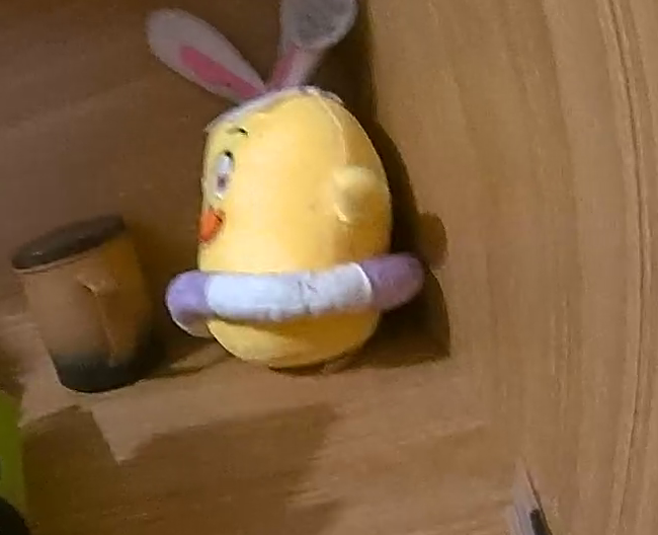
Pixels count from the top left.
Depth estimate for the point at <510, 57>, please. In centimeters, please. Somewhere near 20.7 centimeters.
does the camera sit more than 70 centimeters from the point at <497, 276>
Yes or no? no
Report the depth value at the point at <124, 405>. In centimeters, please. The point at <124, 405> sits about 40.1 centimeters away.
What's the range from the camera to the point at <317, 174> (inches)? That's 13.9 inches.
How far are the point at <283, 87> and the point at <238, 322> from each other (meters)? ~0.164 meters
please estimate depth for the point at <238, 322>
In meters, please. The point at <238, 322> sits about 0.362 meters away.
